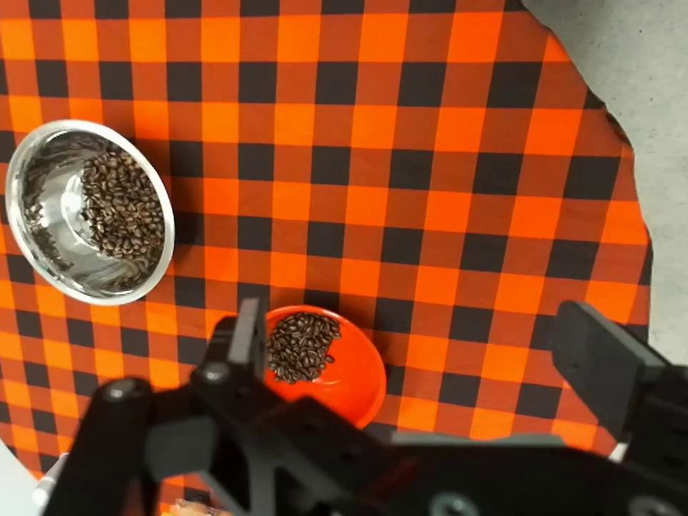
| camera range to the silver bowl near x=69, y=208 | 0.591 m |
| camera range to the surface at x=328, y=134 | 0.531 m |
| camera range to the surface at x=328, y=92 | 0.518 m |
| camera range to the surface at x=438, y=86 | 0.498 m |
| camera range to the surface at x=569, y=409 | 0.582 m |
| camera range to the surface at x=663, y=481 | 0.081 m |
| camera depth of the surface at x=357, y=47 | 0.500 m |
